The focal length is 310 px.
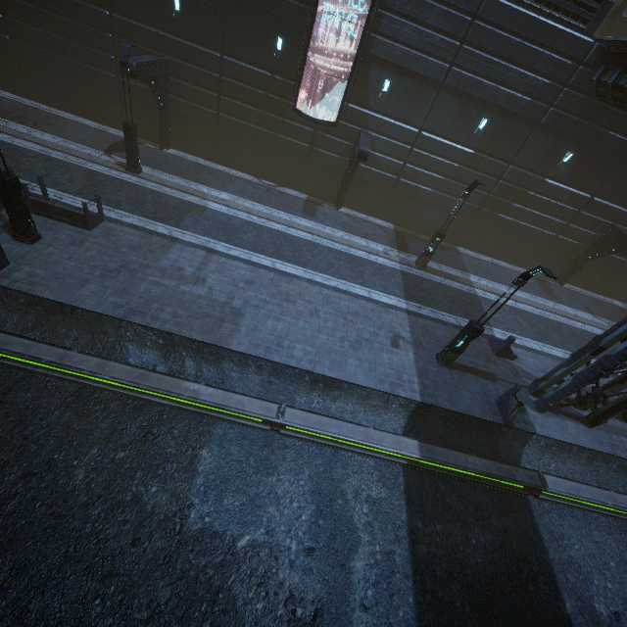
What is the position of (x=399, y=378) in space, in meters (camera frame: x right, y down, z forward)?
(3.42, 2.60, 12.51)

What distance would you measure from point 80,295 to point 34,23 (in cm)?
1808

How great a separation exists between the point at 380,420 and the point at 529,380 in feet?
27.0

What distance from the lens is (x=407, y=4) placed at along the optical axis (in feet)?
49.6

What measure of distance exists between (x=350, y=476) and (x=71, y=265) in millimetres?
12590

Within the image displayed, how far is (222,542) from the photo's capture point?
822cm

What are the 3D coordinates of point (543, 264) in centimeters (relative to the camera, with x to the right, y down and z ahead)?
(1732, -373, 2364)

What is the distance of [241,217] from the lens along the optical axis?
57.5 feet

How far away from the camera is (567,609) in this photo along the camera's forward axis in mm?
9453

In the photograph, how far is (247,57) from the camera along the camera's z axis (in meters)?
17.3

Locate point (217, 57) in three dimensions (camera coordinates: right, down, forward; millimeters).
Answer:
(-5334, -14160, 17328)

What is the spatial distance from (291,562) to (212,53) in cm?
2328

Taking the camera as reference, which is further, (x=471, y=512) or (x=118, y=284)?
(x=118, y=284)

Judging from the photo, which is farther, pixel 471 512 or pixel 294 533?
pixel 471 512

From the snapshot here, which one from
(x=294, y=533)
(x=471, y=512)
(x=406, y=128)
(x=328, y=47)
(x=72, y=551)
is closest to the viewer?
(x=72, y=551)

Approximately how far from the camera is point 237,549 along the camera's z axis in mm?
8211

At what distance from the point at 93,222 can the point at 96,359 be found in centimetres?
677

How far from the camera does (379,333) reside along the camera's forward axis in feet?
46.1

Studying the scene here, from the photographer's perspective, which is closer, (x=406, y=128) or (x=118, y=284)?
(x=118, y=284)

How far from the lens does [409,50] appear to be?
16234mm

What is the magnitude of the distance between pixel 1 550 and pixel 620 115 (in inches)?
1192

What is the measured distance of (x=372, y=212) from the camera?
2245 centimetres

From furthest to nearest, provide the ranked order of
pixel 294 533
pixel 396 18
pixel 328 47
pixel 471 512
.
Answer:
1. pixel 328 47
2. pixel 396 18
3. pixel 471 512
4. pixel 294 533
